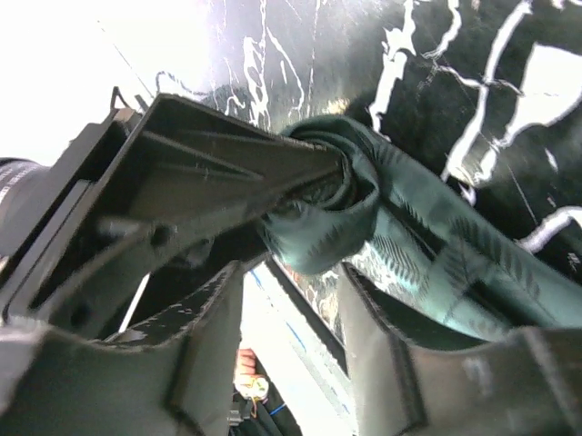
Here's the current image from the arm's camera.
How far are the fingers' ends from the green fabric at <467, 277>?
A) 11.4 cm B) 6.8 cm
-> B
